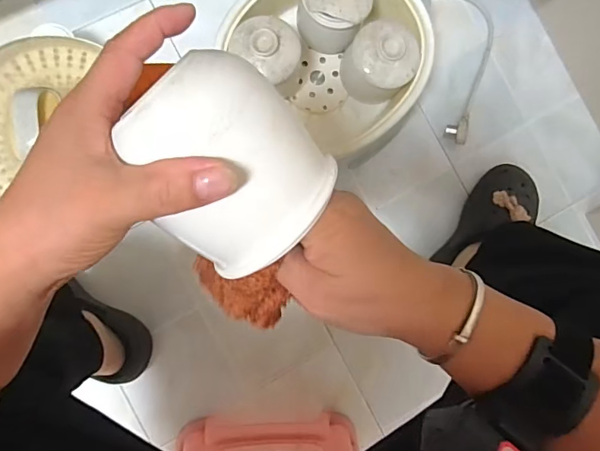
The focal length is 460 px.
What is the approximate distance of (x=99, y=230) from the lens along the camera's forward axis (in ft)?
0.63

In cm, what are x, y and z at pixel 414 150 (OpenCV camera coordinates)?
(18.7, -12.4, 74.3)

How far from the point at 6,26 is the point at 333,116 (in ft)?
1.64

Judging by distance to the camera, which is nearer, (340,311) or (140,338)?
(340,311)

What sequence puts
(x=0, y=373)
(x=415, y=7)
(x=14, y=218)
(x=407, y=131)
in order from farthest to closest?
(x=407, y=131)
(x=415, y=7)
(x=0, y=373)
(x=14, y=218)

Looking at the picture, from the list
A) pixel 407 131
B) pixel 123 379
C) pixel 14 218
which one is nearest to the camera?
pixel 14 218

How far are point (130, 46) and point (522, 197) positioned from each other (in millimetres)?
642

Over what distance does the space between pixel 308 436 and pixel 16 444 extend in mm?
384

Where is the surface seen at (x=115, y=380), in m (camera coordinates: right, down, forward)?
(-0.250, 0.209, 0.652)

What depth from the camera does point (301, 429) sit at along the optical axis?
0.67 meters

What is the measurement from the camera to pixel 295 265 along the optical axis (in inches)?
9.48

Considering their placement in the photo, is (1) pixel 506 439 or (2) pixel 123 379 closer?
(1) pixel 506 439

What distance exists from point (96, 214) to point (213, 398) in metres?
0.59

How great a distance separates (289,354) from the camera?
2.349 feet

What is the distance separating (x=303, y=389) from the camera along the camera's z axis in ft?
2.36

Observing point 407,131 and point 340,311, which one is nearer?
point 340,311

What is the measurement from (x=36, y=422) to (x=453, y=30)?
756 millimetres

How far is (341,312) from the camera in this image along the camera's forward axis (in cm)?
24.2

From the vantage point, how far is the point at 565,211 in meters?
0.77

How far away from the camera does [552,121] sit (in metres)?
0.76

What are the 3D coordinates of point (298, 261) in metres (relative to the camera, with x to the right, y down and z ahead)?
(-0.001, 0.018, 0.241)

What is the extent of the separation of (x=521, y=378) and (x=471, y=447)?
0.04 m

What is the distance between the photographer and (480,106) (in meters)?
0.74
